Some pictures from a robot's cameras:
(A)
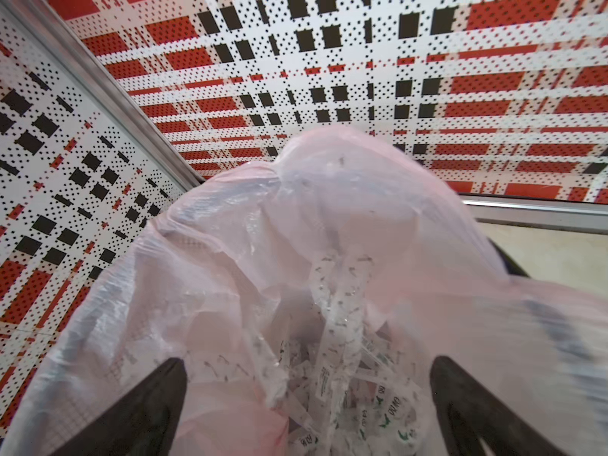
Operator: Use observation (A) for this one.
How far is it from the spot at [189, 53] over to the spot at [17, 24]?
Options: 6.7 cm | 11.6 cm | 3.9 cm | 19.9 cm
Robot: 19.9 cm
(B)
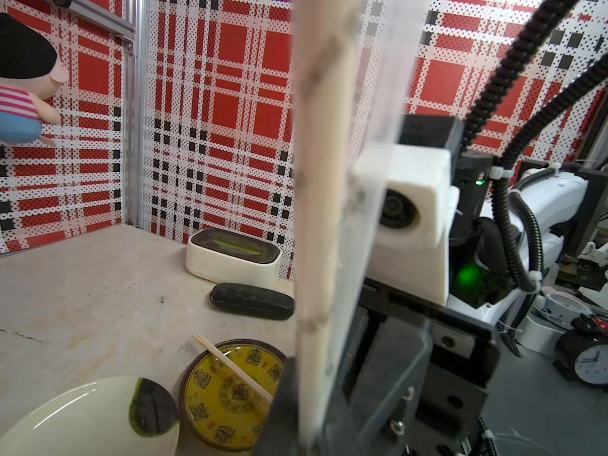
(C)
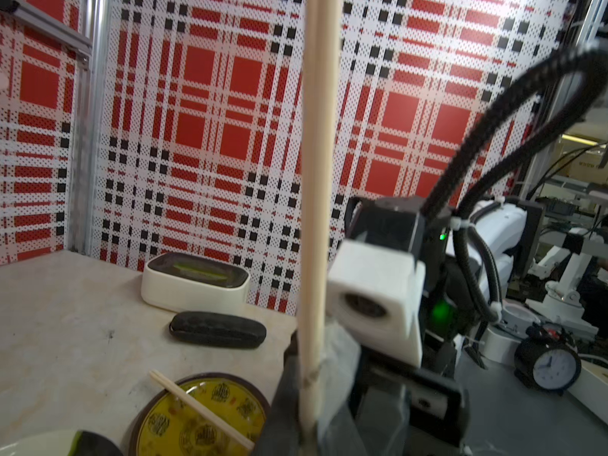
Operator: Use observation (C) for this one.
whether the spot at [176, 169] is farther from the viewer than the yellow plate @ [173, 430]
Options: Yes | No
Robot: Yes
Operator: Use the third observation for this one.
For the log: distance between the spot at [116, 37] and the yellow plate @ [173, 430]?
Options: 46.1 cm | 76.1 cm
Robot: 76.1 cm
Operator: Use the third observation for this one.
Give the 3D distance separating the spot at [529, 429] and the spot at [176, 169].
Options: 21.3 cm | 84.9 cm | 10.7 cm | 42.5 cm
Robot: 84.9 cm
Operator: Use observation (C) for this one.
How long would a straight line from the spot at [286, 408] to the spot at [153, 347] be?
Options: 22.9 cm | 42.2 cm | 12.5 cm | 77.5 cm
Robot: 42.2 cm
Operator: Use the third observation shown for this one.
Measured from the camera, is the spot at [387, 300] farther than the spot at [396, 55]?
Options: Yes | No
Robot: No
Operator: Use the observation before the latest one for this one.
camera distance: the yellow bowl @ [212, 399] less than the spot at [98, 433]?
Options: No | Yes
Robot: No
